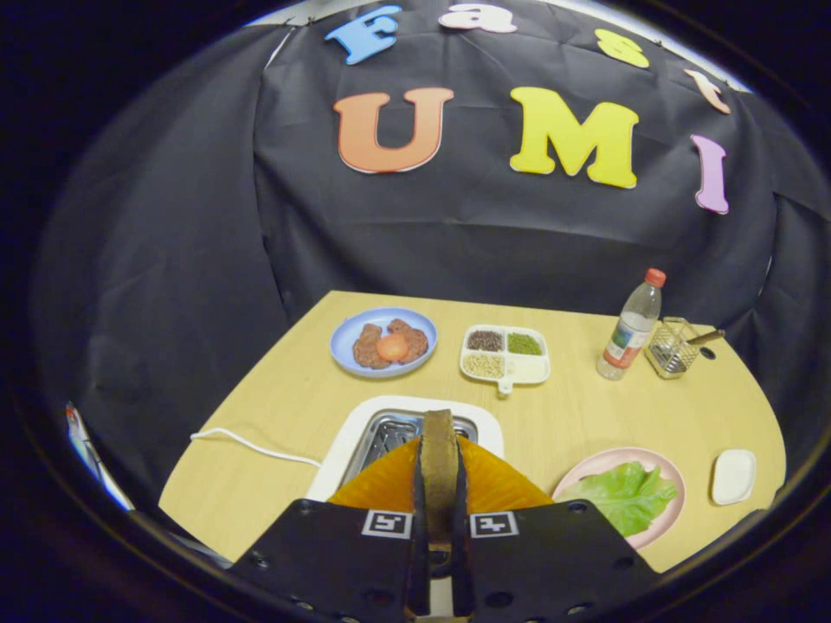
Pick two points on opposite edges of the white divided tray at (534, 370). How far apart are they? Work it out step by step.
Physical size ≈ 16.0 cm
Edges: (460, 360), (549, 360)
Size in pixels = 549 - 460 = 89 px
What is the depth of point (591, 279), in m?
0.721
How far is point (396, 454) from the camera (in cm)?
11.8
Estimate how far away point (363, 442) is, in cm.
18.2
